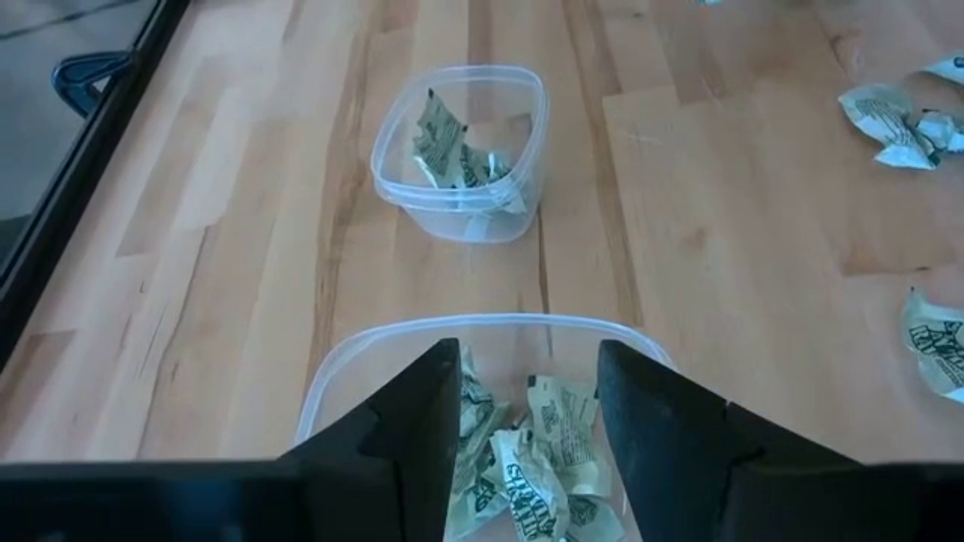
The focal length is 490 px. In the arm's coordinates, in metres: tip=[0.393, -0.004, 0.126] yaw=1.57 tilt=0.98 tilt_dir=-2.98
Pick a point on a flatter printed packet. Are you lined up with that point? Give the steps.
Flatter printed packet: pixel (931, 324)
Going straight down, the gripper lands at: (570, 463)
Gap right in the picture ≈ 0.145 m
Gap up in the picture ≈ 0.046 m
Picture right, in the arm's axes = (cos(yaw), sin(yaw)) = (cos(1.57), sin(1.57)) = (0.001, 1.000)
Picture up, in the arm's axes = (-sin(yaw), cos(yaw)) = (-1.000, 0.001)
Move = gap right × picture right + gap up × picture up = 0.145 × (0.001, 1.000) + 0.046 × (-1.000, 0.001) = (-0.046, 0.145) m
Goal = tip + move = (0.393, -0.004) + (-0.046, 0.145) = (0.347, 0.141) m
Distance to move = √((-0.046)² + 0.145²) = 0.152 m
Lined up (within 0.02 m)? 0.152 ≥ 0.02, so no
